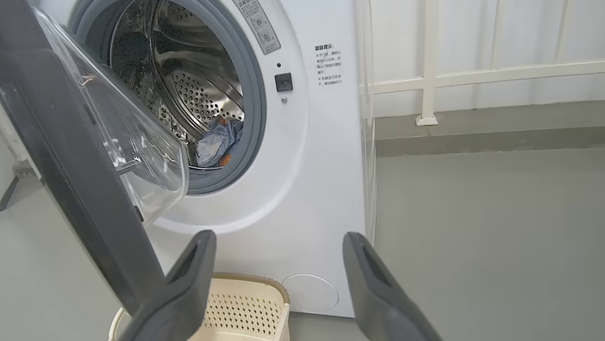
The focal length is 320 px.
Which is farther from the spot the photo was taken from, the point at (327, 143) or the basket @ (236, 340)?
basket @ (236, 340)

Is the point at (433, 72) nearer the camera than the point at (239, 51) is?
No

Which is further into the scene, the point at (556, 238) or the point at (248, 141)?
point at (556, 238)

What's the distance between the basket @ (236, 340) and the point at (327, 143)? Measure in cm. Number only.
42.3

Find the distance between the point at (233, 332) and the camera. Measure in cm. Number only.
59.3

Depth estimate for the point at (574, 144), please. Measure in cm. Number only.
106.2

